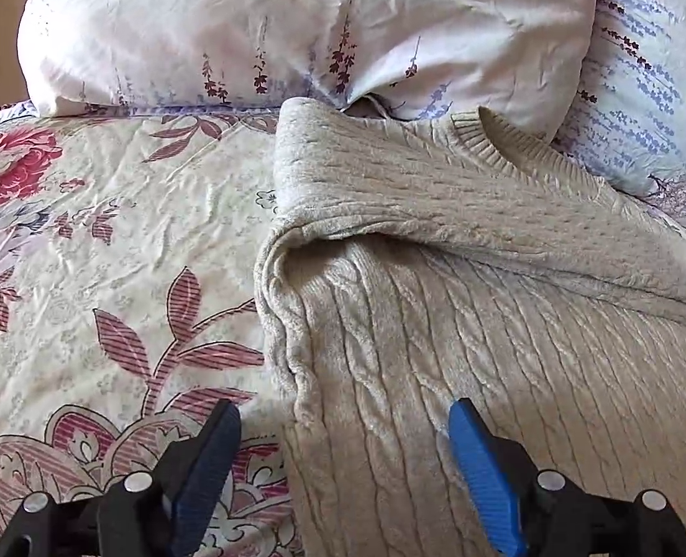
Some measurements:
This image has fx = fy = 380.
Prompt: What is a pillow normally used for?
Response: It is used to support the head while resting or sleeping.

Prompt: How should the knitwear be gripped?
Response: Pinch a thick fold gently and lift slowly so the knit doesn't snag or stretch.

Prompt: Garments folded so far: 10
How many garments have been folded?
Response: So far, 10 garments have been folded.

Prompt: I need to know which of the spot at pixel <426, 522> and the pink-white pillow at <311, 0> is farther from the camera.
Response: pink-white pillow at <311, 0>

Prompt: camera to the spot at pixel <177, 168> distance pls
(in mm)
Response: 214

Prompt: Out of the spot at pixel <412, 107> and the spot at pixel <507, 259>, which is closer in?
Response: spot at pixel <507, 259>

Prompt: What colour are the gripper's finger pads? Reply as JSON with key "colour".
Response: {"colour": "blue"}

